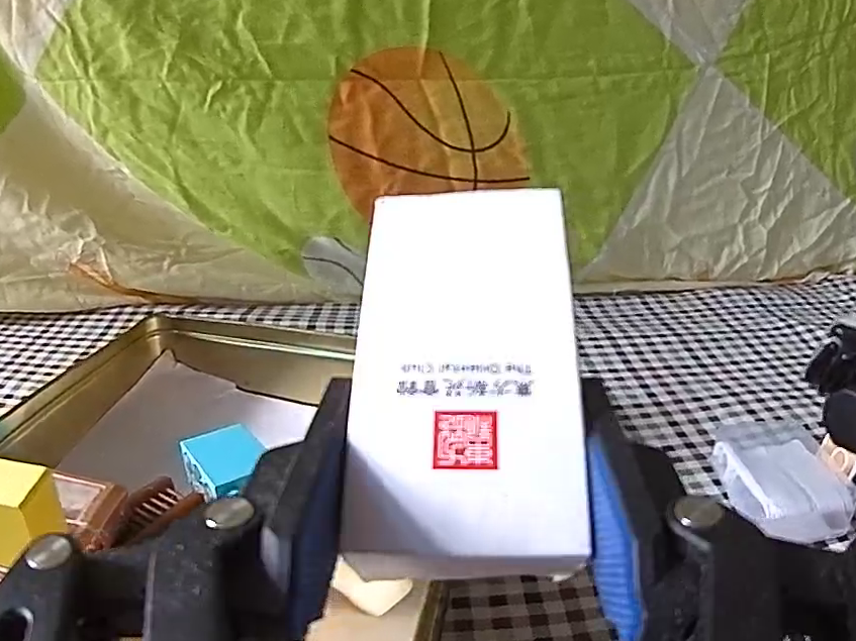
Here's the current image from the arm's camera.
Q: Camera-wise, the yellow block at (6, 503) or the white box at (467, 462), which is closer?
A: the white box
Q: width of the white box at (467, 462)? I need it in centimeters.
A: 4.0 cm
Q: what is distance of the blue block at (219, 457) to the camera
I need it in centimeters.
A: 23.2 cm
